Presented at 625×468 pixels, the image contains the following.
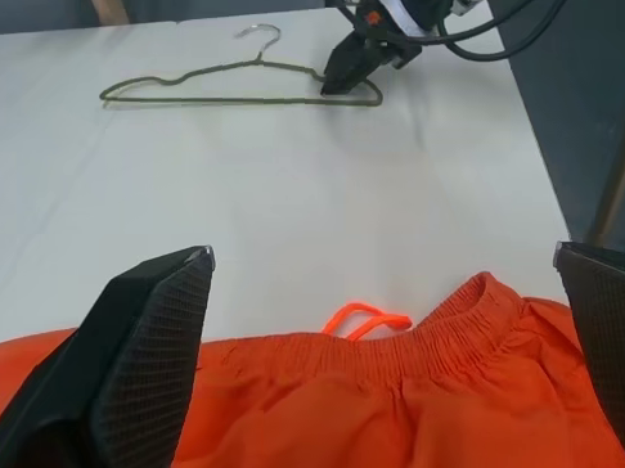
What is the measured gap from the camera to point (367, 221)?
1.155ft

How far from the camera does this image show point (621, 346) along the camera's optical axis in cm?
7.8

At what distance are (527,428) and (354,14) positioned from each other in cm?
32.1

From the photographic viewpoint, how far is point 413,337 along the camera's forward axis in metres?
0.27

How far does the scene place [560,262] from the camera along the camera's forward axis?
10.3 cm

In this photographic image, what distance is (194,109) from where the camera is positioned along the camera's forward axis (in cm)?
49.7

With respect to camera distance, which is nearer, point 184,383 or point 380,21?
point 184,383

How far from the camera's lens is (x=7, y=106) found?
566mm

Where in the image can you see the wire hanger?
(211, 85)

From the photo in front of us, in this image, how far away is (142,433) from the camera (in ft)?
0.23

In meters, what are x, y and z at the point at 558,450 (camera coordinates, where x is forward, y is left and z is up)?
(0.209, -0.104, -0.092)

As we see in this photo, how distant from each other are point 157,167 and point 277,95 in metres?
0.14

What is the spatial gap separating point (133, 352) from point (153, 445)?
1.6 cm

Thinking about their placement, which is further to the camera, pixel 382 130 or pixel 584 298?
pixel 382 130

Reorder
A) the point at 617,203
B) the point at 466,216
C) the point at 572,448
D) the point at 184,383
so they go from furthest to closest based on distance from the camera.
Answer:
the point at 617,203 > the point at 466,216 > the point at 572,448 > the point at 184,383

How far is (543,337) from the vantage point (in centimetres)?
25.4

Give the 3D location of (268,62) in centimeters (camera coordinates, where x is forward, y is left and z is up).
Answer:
(54.1, 4.7, 18.5)

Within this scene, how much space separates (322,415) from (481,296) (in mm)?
107
